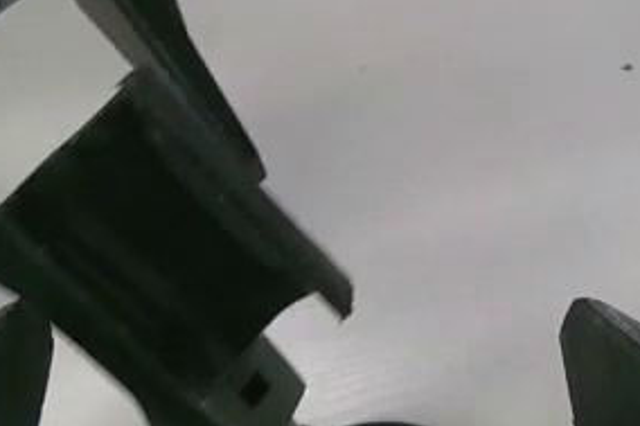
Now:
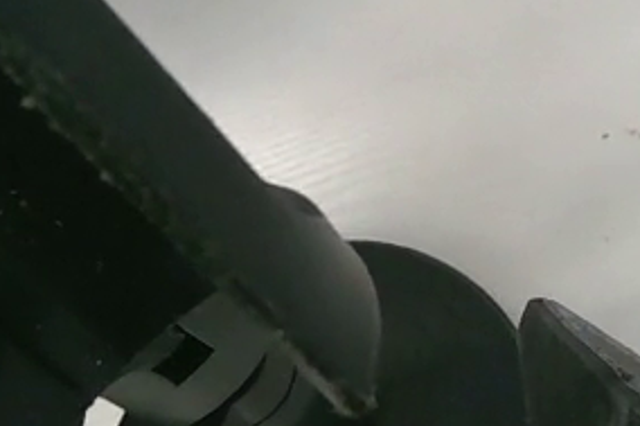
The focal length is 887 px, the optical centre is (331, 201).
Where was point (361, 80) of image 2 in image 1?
[405, 297]
